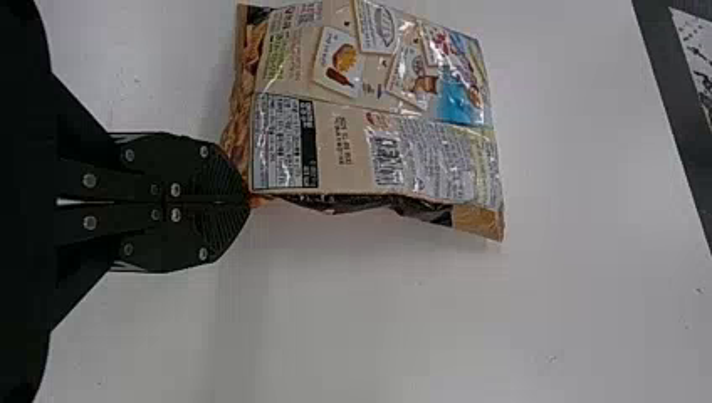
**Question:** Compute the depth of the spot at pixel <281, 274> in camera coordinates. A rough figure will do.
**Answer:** 22 cm.

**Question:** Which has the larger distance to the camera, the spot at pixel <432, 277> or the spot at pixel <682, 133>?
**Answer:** The spot at pixel <682, 133>.

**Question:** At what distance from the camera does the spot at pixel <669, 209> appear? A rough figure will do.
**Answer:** 36 cm.

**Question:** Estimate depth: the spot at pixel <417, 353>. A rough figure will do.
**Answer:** 23 cm.

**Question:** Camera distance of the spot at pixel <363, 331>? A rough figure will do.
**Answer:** 23 cm.

